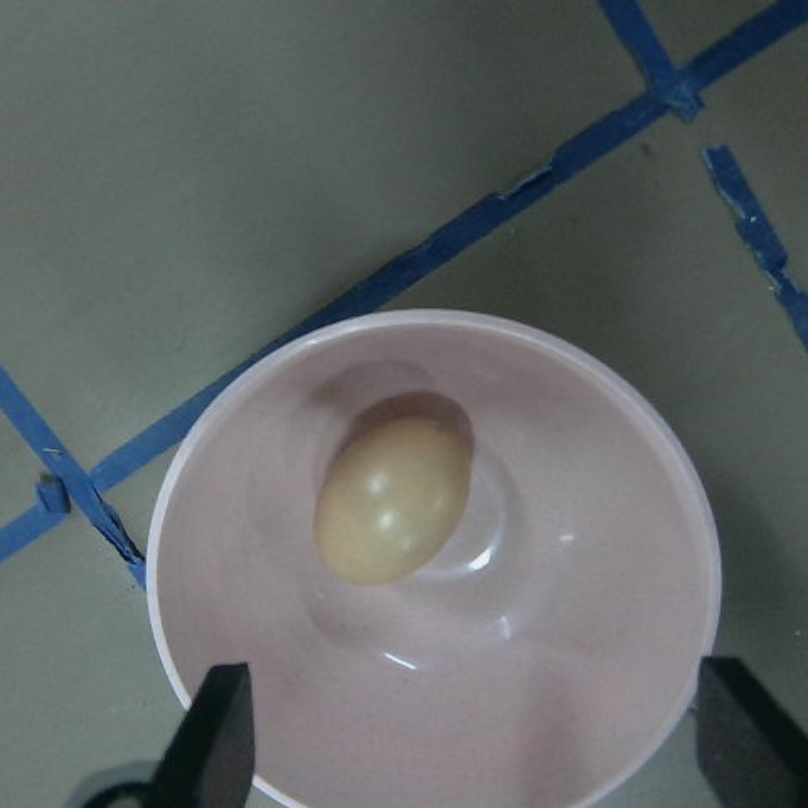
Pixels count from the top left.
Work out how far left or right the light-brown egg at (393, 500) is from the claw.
left 1.7 cm
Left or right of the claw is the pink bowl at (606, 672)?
right
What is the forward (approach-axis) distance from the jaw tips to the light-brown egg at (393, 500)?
7.4 cm
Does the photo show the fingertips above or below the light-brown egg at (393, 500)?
below
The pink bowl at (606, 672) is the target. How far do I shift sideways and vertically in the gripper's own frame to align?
right 4.7 cm; down 2.9 cm
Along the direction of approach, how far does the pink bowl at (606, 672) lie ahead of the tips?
6.9 cm
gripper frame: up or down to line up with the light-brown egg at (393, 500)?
up
